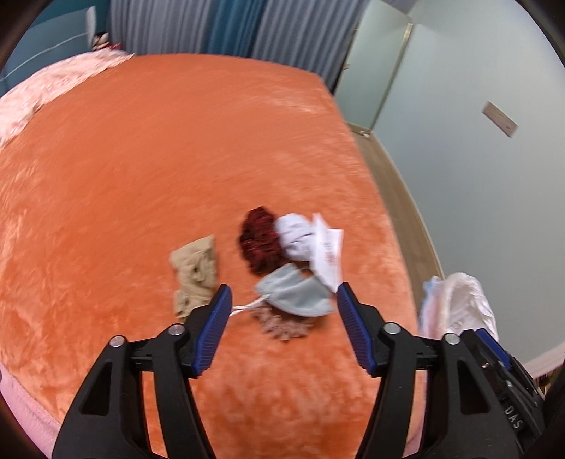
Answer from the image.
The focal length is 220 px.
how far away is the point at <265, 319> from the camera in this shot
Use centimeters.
About 23.7 cm
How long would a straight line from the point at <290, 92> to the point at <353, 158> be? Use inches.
About 17.9 in
